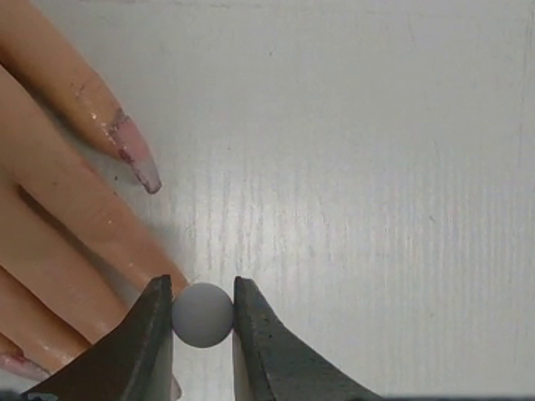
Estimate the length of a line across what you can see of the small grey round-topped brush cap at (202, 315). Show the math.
True span ≈ 1.5 cm
Edges: (202, 282), (202, 347)
Span in pixels = 347 − 282 = 65 px
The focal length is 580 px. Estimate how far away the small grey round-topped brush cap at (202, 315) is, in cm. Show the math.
Depth = focal length × true span ÷ span in pixels = 580 × 1.5 ÷ 65 = 13.4 cm
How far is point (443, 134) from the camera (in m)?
0.21
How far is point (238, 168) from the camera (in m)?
0.20
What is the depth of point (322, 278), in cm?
20.8
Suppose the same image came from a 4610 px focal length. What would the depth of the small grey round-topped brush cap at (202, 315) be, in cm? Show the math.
Depth = focal length × true span ÷ span in pixels = 4610 × 1.5 ÷ 65 = 106.4 cm
